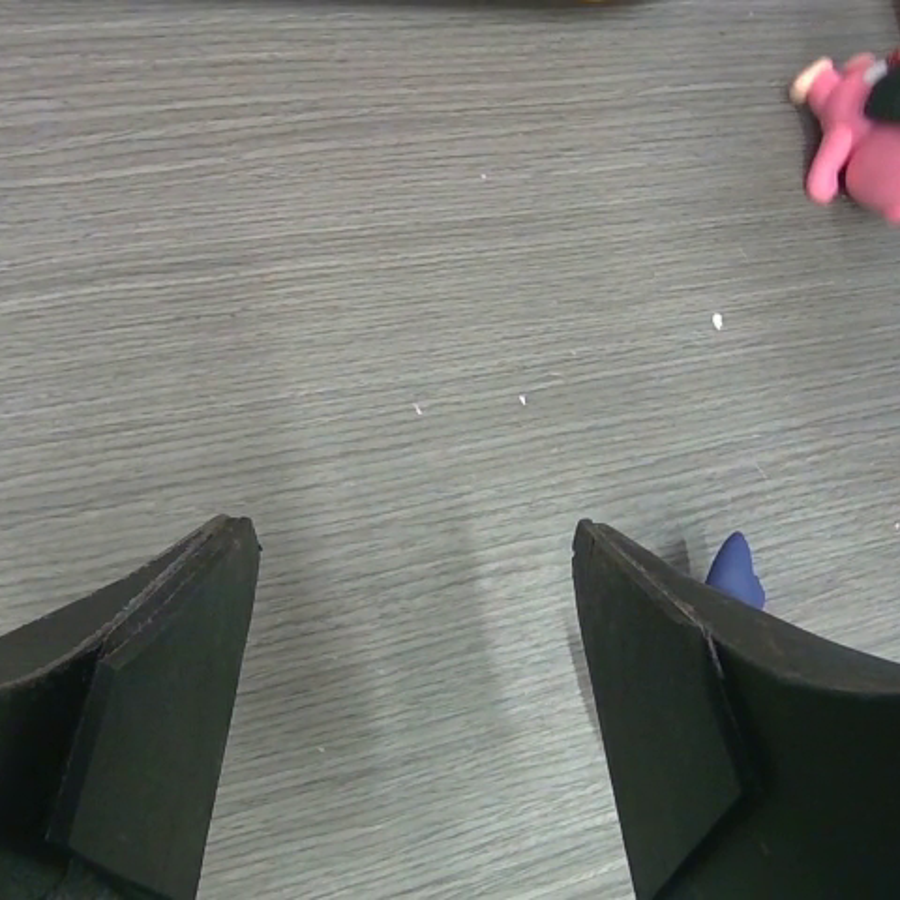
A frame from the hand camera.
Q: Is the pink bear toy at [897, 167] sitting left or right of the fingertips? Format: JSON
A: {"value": "right"}
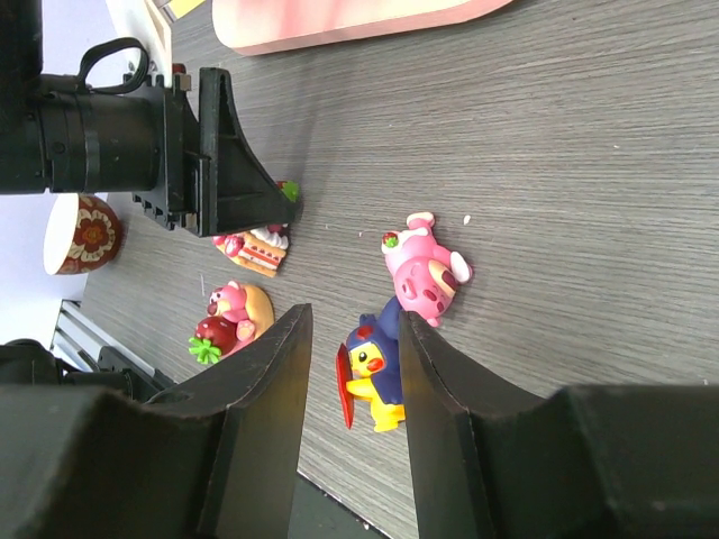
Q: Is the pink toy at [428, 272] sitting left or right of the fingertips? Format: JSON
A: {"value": "right"}
